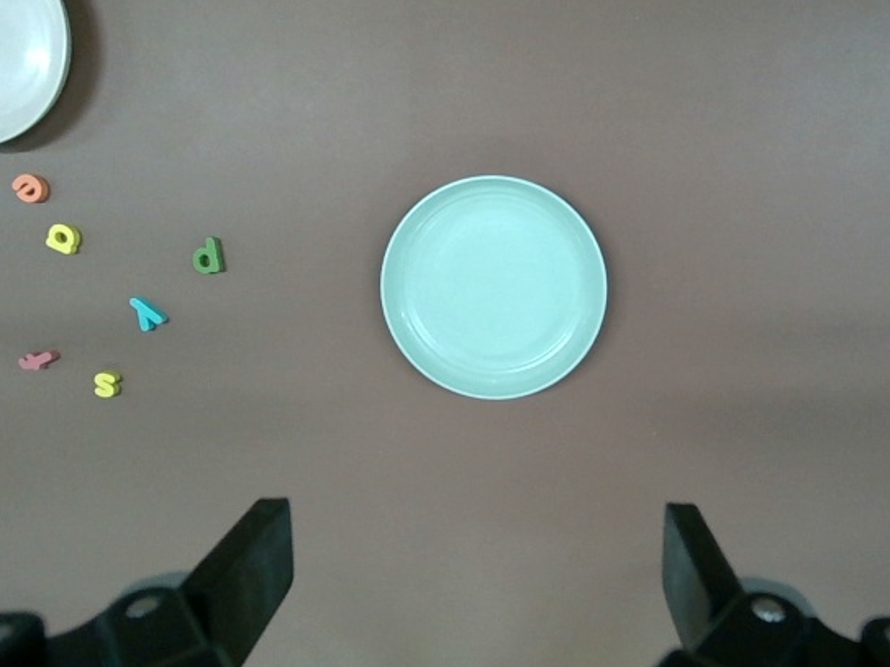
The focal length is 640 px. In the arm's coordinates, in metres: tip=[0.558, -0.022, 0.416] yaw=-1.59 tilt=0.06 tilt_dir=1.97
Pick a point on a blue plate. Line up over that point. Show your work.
Blue plate: pixel (494, 287)
Spot straight below the gripper: (533, 288)
Error right in the image ~ -0.036 m
Error up in the image ~ 0.000 m
Image right, in the arm's axes = (cos(yaw), sin(yaw)) = (cos(-1.59), sin(-1.59)) = (-0.019, -1.000)
Image up, in the arm's axes = (-sin(yaw), cos(yaw)) = (1.000, -0.019)
Move = error right * image right + error up * image up = -0.036 * (-0.019, -1.000) + 0.000 * (1.000, -0.019) = (0.001, 0.036) m
Target = tip + move = (0.558, -0.022) + (0.001, 0.036) = (0.559, 0.014) m
Distance to move = sqrt(0.001**2 + 0.036**2) = 0.036 m
Already lined up (within 0.02 m)? 0.036 >= 0.02, so no
